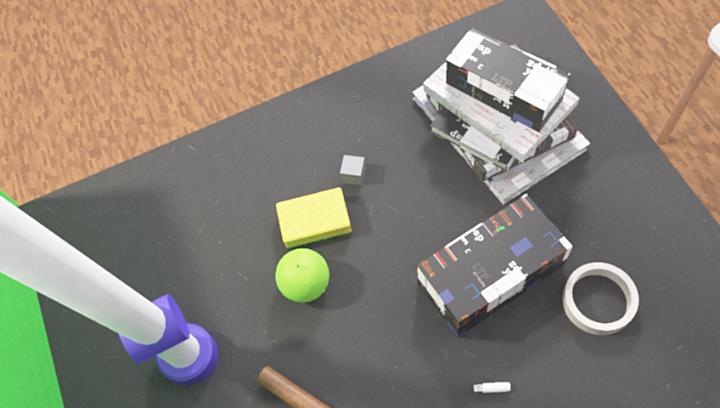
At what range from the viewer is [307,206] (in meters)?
1.006

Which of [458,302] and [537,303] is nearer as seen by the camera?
[458,302]

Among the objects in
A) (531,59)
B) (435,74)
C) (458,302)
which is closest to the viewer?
(458,302)

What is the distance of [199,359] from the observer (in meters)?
0.918

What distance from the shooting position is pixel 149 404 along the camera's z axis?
934 millimetres

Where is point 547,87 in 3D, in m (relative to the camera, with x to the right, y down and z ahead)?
(0.248, -0.155, 0.923)

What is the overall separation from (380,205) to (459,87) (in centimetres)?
20.5

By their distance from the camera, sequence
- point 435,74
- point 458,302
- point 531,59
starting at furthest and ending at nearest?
point 435,74 > point 531,59 > point 458,302

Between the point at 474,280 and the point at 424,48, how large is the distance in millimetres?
440

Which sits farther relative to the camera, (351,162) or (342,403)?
(351,162)

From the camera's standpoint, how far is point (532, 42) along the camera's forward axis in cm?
113.4

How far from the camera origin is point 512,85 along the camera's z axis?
929 mm

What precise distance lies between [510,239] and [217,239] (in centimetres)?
42.5

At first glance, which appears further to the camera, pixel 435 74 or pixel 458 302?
pixel 435 74

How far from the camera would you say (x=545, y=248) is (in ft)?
2.960

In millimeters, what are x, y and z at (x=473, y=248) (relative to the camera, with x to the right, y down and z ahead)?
(148, 58, 912)

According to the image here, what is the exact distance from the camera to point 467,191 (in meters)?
1.028

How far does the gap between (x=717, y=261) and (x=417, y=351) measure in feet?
1.401

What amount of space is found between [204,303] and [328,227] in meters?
0.207

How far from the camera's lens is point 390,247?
1000 mm

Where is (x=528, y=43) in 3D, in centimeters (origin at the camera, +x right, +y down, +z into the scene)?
(27.4, -26.1, 113.4)

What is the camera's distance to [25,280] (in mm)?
541

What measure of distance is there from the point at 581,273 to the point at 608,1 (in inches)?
62.56
